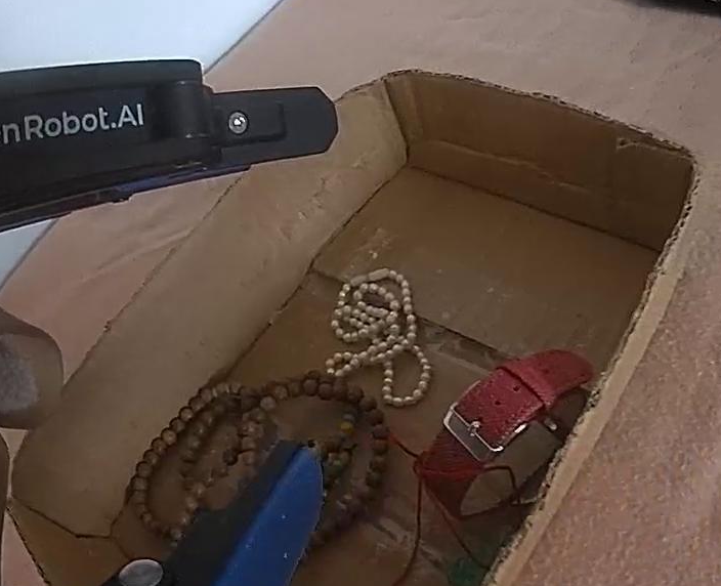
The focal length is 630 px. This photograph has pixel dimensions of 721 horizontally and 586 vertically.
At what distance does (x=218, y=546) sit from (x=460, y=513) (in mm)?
114

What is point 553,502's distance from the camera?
0.18 meters

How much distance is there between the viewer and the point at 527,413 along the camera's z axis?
170mm

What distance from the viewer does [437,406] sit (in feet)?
0.80

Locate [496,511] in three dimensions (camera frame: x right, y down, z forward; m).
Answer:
(0.045, 0.077, 0.207)

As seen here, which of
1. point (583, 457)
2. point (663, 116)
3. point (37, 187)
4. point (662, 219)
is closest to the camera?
point (37, 187)

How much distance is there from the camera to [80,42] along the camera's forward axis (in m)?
0.42

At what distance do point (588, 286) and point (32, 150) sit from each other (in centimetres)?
22.1

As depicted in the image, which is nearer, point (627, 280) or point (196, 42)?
point (627, 280)

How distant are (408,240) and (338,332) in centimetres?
5.6

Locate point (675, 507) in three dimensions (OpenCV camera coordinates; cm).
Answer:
(10.5, 7.7, 19.0)

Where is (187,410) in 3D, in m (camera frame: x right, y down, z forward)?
(-0.079, 0.052, 0.274)

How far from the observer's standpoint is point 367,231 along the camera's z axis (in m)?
0.31

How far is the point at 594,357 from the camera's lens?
0.23 m

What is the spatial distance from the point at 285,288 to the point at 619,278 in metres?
0.15

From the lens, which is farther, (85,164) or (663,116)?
(663,116)

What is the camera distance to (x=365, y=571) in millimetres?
211

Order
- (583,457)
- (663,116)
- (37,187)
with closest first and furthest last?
(37,187) → (583,457) → (663,116)

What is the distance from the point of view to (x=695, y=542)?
7.07 inches

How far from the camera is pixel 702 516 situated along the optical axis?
0.18 m

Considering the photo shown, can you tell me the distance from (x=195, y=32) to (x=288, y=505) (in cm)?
48.0

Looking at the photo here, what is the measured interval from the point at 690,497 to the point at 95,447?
9.26 inches

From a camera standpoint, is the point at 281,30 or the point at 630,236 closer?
the point at 630,236
